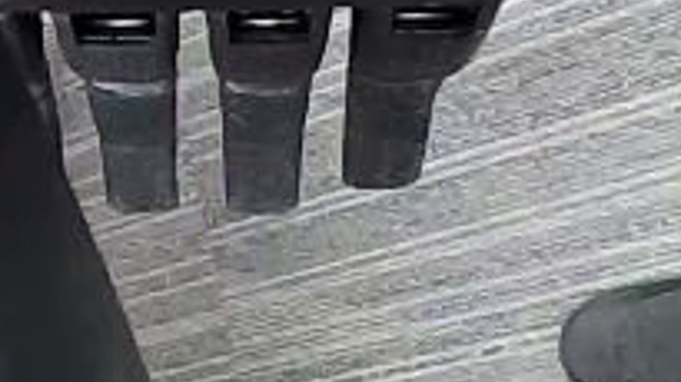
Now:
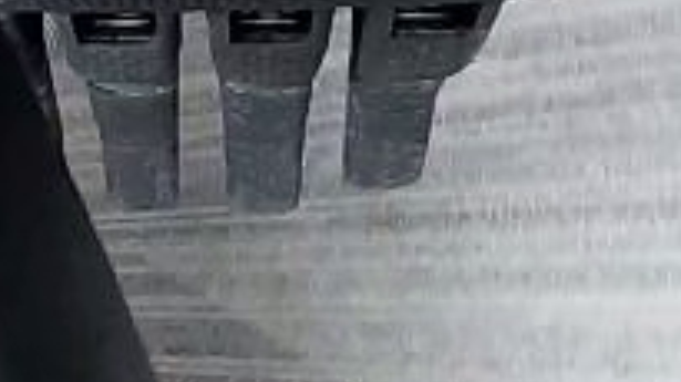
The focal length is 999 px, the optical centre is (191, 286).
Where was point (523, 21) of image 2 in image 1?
[380, 267]
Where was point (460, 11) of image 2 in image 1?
on the gripper
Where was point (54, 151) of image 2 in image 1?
on the gripper
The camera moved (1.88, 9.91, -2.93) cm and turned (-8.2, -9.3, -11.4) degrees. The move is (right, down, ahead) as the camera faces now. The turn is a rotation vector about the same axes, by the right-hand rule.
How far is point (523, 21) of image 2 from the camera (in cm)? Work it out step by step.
Same point in image 1: (380, 267)
Lens distortion: small
Without the rotation = (380, 267) rotated by (8.2, 9.3, 11.4) degrees = (572, 176)
Disparity in y = 176 − 21 = 155 px
Pixels from centre = 176 − 286 = -110 px
Depth = (focal length × move down − pixels from centre × move ahead) ÷ disparity = (999 × 9.91 − (-110) × (-2.93)) ÷ 155 = (9900.09 − 322.3) ÷ 155 = 9577.79 ÷ 155 = 61.8 cm
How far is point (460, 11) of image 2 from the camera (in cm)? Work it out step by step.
Same point in image 1: it moves with the camera, so can't triangulate
Depth by eye ≈ 11.4 cm
